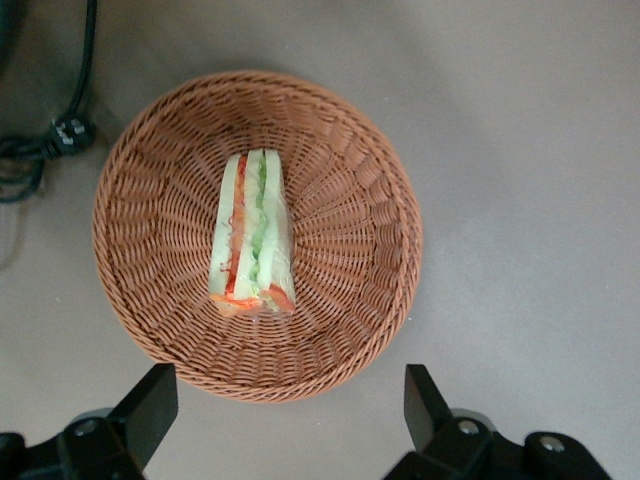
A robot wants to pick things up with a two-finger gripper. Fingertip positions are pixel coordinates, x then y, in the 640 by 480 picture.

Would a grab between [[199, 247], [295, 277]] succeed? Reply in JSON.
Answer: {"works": true}

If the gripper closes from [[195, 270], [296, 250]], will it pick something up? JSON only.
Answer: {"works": true}

